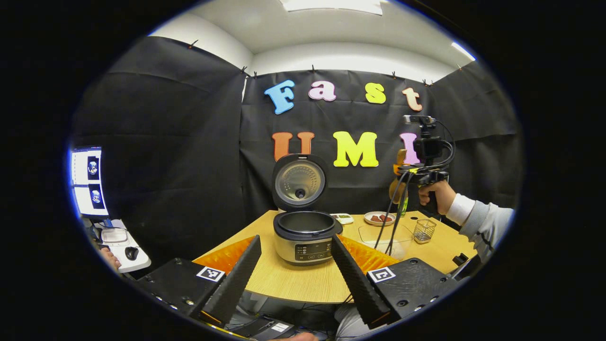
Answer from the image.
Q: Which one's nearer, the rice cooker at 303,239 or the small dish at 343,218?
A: the rice cooker
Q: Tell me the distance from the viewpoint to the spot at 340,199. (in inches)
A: 42.0 in
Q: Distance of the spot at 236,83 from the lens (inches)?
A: 40.3 in
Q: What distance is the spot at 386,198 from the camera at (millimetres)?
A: 1025 mm
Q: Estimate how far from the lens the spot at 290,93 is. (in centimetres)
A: 113.4 cm
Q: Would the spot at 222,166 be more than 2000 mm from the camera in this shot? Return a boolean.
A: false
